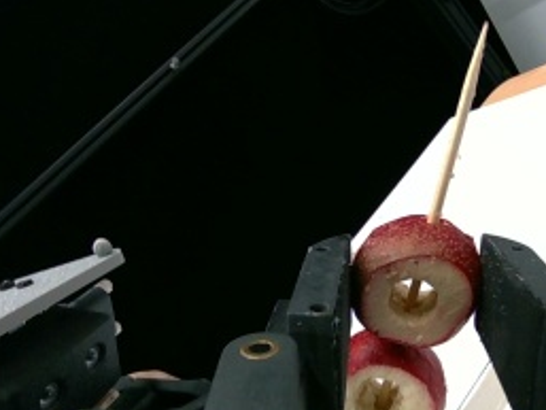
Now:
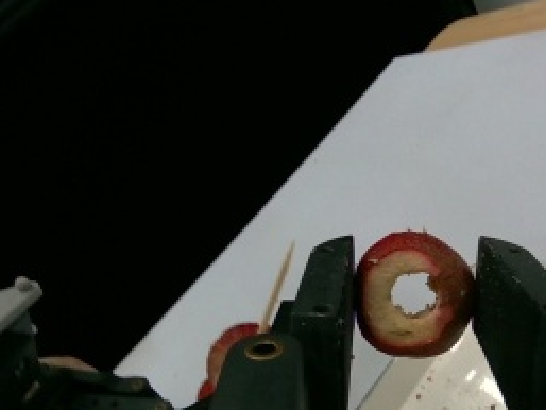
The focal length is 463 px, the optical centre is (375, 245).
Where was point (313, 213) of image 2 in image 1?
hidden
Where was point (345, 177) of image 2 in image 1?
hidden
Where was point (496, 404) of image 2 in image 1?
out of view
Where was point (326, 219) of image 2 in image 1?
hidden
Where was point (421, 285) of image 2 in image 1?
hidden
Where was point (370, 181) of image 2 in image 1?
hidden
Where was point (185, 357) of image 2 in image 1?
out of view
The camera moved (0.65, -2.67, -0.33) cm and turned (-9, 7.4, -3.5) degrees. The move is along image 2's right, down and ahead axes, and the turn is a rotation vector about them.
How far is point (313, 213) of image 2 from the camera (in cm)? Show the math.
In image 1: hidden, so can't triangulate
Depth by eye ≈ 45.1 cm
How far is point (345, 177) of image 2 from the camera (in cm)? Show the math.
In image 1: hidden, so can't triangulate
Depth by eye ≈ 46.1 cm
